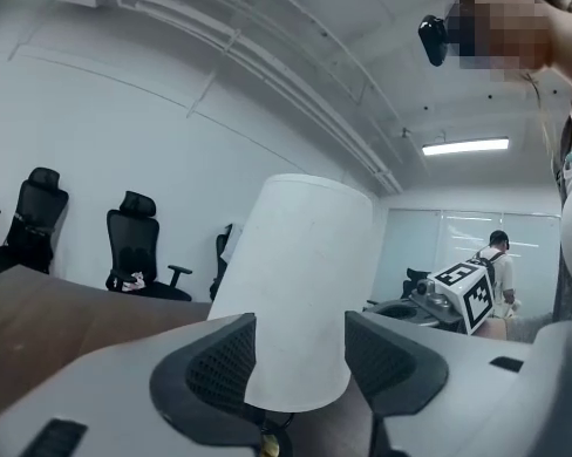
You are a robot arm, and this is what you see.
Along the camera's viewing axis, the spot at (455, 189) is 252 centimeters out.
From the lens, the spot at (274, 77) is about 159 centimeters away.
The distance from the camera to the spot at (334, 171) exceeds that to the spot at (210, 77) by 127 centimeters.
